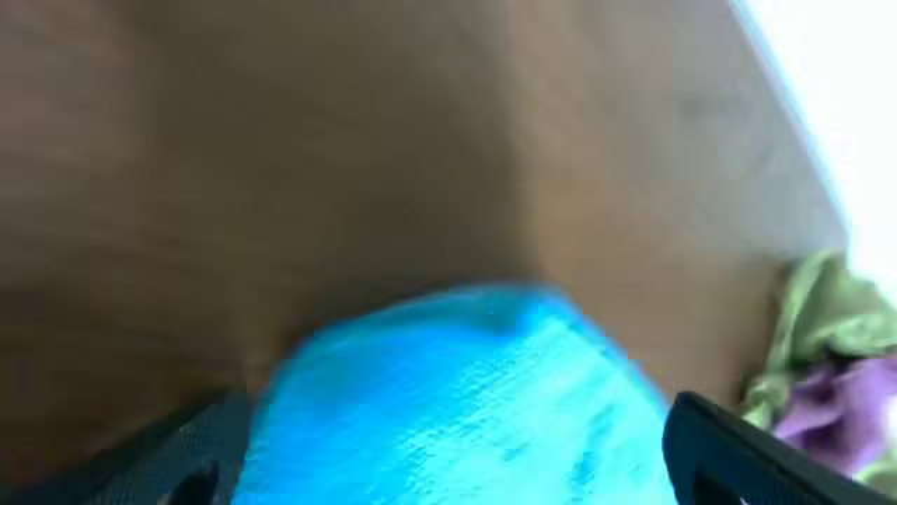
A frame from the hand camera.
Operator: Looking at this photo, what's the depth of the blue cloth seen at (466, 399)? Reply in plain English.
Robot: The camera's distance to the blue cloth seen at (466, 399) comes out to 0.141 m.
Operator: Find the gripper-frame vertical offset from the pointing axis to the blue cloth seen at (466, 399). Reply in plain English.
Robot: For the arm to point straight at the blue cloth seen at (466, 399), its up/down shift in the gripper's own frame is 0.030 m down.
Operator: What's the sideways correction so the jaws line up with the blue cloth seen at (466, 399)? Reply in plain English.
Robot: Laterally, the blue cloth seen at (466, 399) lies away from the gripper tips by 0.005 m to the right.
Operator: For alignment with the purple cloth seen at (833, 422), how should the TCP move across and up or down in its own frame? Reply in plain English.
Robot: The gripper is lined up with the purple cloth seen at (833, 422) once it moves 0.305 m to the right and 0.209 m down.
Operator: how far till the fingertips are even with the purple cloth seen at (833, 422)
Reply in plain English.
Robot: Measured along the approach axis, the fingertips are short of the purple cloth seen at (833, 422) by 0.194 m.
